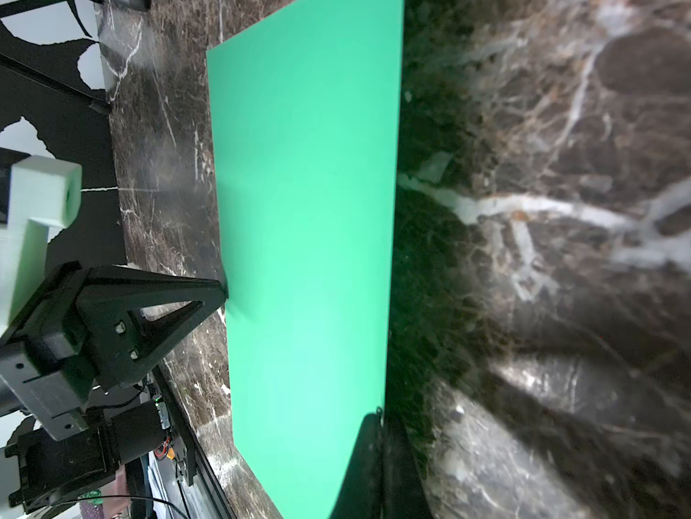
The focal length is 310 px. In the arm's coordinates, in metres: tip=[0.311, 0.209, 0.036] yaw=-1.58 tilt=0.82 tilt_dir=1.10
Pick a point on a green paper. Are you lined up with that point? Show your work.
Green paper: at (306, 75)
Where the gripper would land if lowered vertically: (426, 391)
Error right in the image ≈ -0.058 m
Error up in the image ≈ 0.112 m
Image right, in the arm's axes = (cos(yaw), sin(yaw)) = (cos(-1.58), sin(-1.58)) = (-0.009, -1.000)
Image up, in the arm's axes = (-sin(yaw), cos(yaw)) = (1.000, -0.009)
Move = error right × image right + error up × image up = -0.058 × (-0.009, -1.000) + 0.112 × (1.000, -0.009) = (0.113, 0.057) m
Target = tip + move = (0.311, 0.209) + (0.113, 0.057) = (0.424, 0.266) m
Distance to move = √(0.113² + 0.057²) = 0.127 m
Lined up (within 0.02 m)? 0.127 ≥ 0.02, so no
